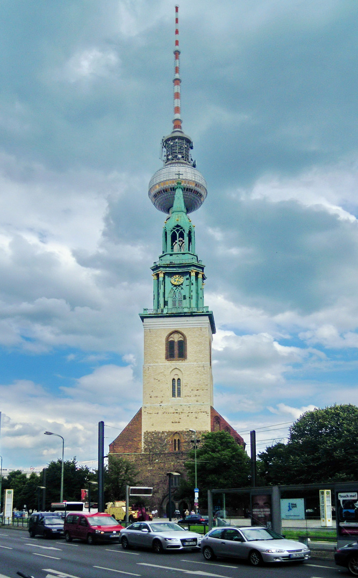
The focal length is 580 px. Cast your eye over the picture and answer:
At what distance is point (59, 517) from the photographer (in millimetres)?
33870

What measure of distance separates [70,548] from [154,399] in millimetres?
43775

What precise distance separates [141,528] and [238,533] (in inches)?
233

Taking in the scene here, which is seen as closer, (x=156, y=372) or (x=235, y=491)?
(x=235, y=491)

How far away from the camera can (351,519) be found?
19326mm

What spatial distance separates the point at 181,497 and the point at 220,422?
12.2m

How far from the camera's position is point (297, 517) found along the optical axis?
2392cm

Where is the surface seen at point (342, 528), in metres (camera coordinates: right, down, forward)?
(5.49, 8.04, 19.61)

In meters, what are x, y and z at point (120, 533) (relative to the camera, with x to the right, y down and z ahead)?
(-2.64, 10.97, 26.20)

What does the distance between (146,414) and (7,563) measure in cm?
5039

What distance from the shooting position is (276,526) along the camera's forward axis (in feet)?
80.0

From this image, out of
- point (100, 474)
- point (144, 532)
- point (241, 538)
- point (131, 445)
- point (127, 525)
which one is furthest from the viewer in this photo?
point (131, 445)

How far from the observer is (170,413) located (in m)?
69.4

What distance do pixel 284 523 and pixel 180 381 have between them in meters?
46.6

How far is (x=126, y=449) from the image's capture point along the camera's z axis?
69.4 m

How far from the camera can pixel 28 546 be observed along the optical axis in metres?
27.4

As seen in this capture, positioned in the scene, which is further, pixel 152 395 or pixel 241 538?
pixel 152 395

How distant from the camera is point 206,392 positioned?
229 ft

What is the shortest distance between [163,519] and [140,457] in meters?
11.7

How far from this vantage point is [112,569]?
60.8 ft

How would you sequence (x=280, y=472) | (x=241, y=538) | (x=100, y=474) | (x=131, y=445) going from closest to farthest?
(x=241, y=538)
(x=100, y=474)
(x=280, y=472)
(x=131, y=445)

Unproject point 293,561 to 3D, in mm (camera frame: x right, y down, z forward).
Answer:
(3736, 8895, 19106)
